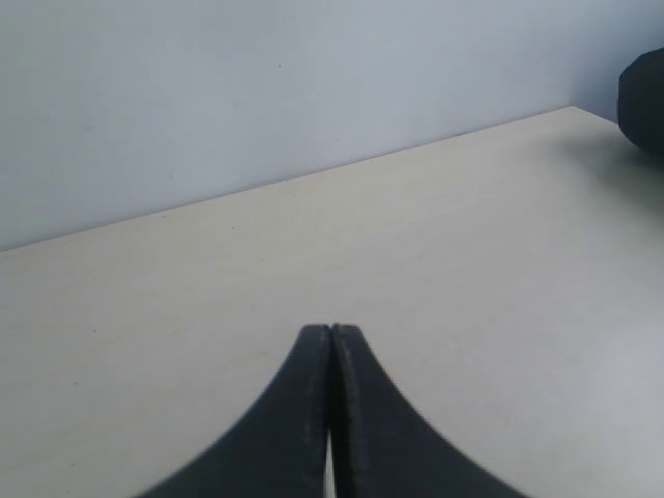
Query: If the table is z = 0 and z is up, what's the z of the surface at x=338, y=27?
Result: 7.9 in.
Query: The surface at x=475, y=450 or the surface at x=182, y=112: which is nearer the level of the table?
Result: The surface at x=475, y=450.
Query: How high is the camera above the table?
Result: 14.6 in.
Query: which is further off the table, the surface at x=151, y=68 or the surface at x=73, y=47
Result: The surface at x=73, y=47.
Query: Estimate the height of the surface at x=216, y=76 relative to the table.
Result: 6.3 in.
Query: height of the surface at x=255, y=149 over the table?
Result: 2.2 in.
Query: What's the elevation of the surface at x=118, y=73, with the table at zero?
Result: 7.0 in.
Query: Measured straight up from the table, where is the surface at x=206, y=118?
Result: 4.4 in.
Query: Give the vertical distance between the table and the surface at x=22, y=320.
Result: 0.0 in.
